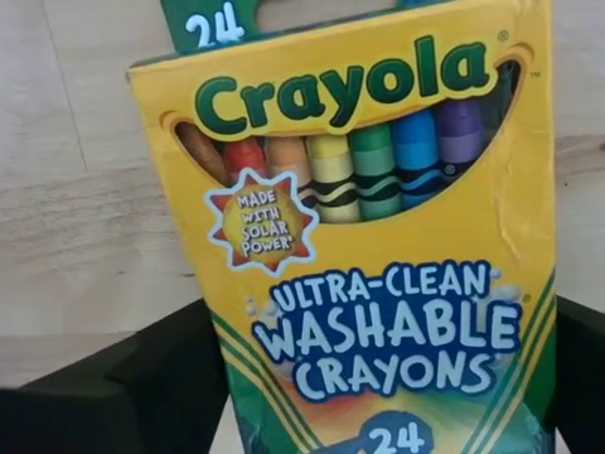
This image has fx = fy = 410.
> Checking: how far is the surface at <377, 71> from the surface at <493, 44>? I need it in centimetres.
1.9 centimetres.
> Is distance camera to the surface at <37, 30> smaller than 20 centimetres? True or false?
True.
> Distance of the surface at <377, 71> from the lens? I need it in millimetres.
64 millimetres.
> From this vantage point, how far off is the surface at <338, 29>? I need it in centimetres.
6.4 centimetres.
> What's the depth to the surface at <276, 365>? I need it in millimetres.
79 millimetres.
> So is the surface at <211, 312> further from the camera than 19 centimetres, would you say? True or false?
False.
